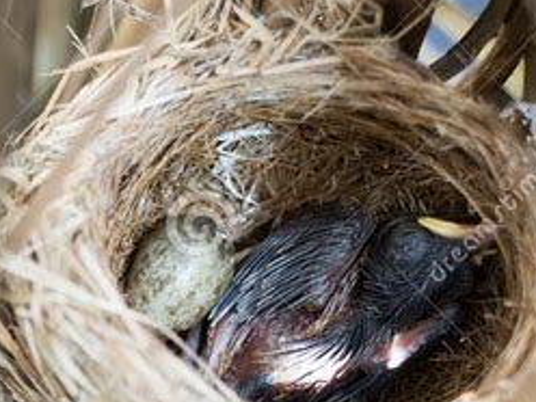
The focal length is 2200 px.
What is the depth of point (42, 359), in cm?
32.3
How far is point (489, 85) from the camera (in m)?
0.35
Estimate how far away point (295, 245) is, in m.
0.39
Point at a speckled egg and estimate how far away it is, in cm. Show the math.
Location: (180, 271)
Endpoints: (148, 318), (212, 221)
Size in the image = √((212 - 148)² + (318 - 221)²) = 116 px
Physical size ≈ 2.0 cm
Distance from the camera = focal length · physical size / size in the image = 2200 · 2.0 / 116 = 37.9 cm
